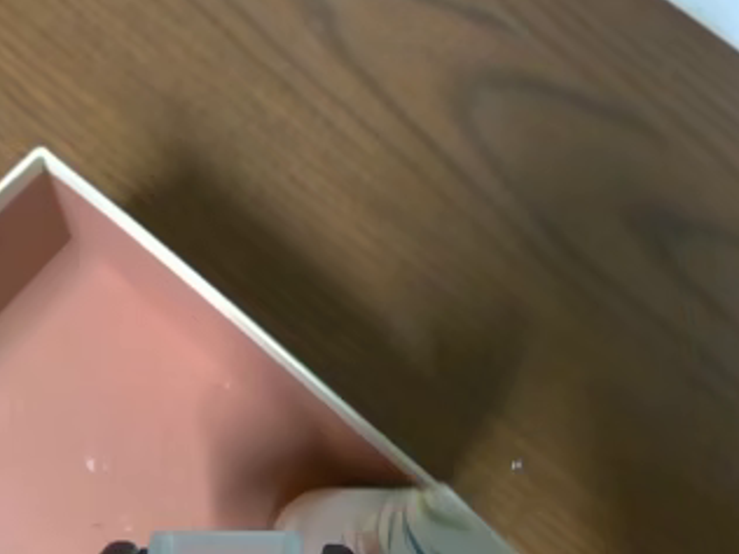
> please estimate depth for the point at x=539, y=248
0.361 m
> Of the point at x=99, y=272 and the point at x=375, y=136, which lies nearer to the camera?
the point at x=99, y=272
> What is the distance between the camera and the point at x=370, y=106?
0.355 m
> What is the distance between the camera and the point at x=408, y=407?
0.326 m
> So how far away from us is the point at x=702, y=501 in this picture?
0.353 m
